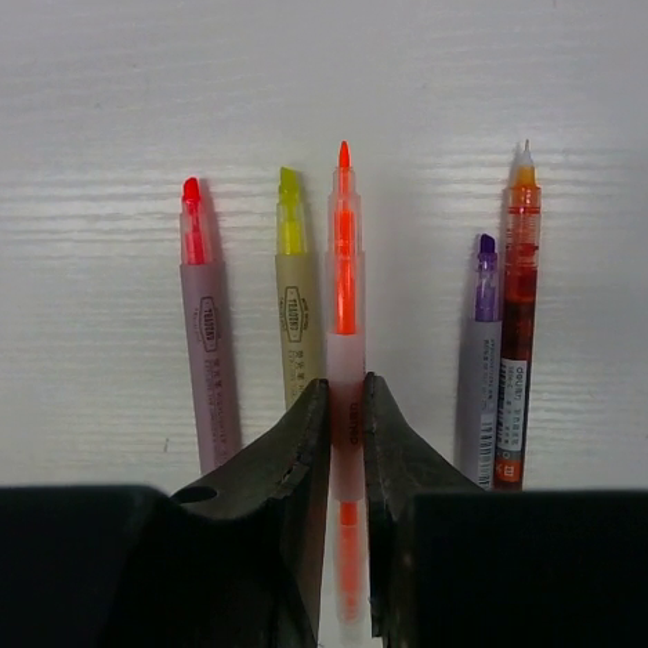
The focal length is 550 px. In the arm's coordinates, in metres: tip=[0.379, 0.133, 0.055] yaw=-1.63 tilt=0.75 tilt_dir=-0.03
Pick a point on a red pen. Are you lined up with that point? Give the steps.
Red pen: pixel (522, 225)
Spot straight below the gripper: (348, 391)
Error right in the image ≈ 0.051 m
Error up in the image ≈ 0.045 m
Image right, in the arm's axes = (cos(yaw), sin(yaw)) = (cos(-1.63), sin(-1.63)) = (-0.059, -0.998)
Image up, in the arm's axes = (-sin(yaw), cos(yaw)) = (0.998, -0.059)
Move = error right × image right + error up × image up = 0.051 × (-0.059, -0.998) + 0.045 × (0.998, -0.059) = (0.042, -0.054) m
New position = tip + move = (0.379, 0.133) + (0.042, -0.054) = (0.421, 0.079) m
Length of the move = √(0.042² + (-0.054)²) = 0.068 m
Lined up (within 0.02 m)? 0.068 ≥ 0.02, so no
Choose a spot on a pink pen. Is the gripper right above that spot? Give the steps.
Pink pen: pixel (218, 434)
Spot straight below the gripper: (348, 391)
Error right in the image ≈ -0.044 m
Error up in the image ≈ -0.021 m
Image right, in the arm's axes = (cos(yaw), sin(yaw)) = (cos(-1.63), sin(-1.63)) = (-0.059, -0.998)
Image up, in the arm's axes = (-sin(yaw), cos(yaw)) = (0.998, -0.059)
Move = error right × image right + error up × image up = -0.044 × (-0.059, -0.998) + (-0.021) × (0.998, -0.059) = (-0.018, 0.045) m
New position = tip + move = (0.379, 0.133) + (-0.018, 0.045) = (0.361, 0.178) m
Length of the move = √((-0.018)² + 0.045²) = 0.048 m
Lined up (within 0.02 m)? 0.048 ≥ 0.02, so no
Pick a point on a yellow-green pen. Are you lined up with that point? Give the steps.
Yellow-green pen: pixel (296, 261)
Spot straight below the gripper: (348, 391)
Error right in the image ≈ -0.016 m
Error up in the image ≈ 0.035 m
Image right, in the arm's axes = (cos(yaw), sin(yaw)) = (cos(-1.63), sin(-1.63)) = (-0.059, -0.998)
Image up, in the arm's axes = (-sin(yaw), cos(yaw)) = (0.998, -0.059)
Move = error right × image right + error up × image up = -0.016 × (-0.059, -0.998) + 0.035 × (0.998, -0.059) = (0.036, 0.014) m
New position = tip + move = (0.379, 0.133) + (0.036, 0.014) = (0.415, 0.147) m
Length of the move = √(0.036² + 0.014²) = 0.039 m
Lined up (within 0.02 m)? 0.039 ≥ 0.02, so no
